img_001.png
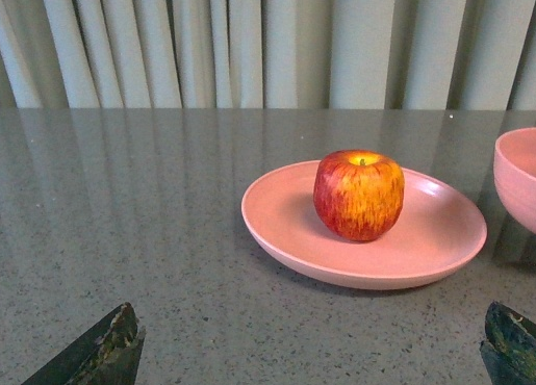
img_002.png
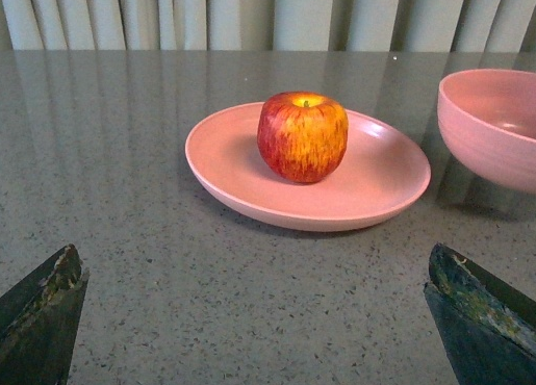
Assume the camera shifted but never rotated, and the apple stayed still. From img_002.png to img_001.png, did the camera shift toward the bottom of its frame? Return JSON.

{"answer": "no"}

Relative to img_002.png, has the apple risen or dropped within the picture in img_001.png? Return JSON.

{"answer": "dropped"}

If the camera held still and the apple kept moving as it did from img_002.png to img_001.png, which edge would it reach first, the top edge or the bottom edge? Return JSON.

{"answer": "the bottom edge"}

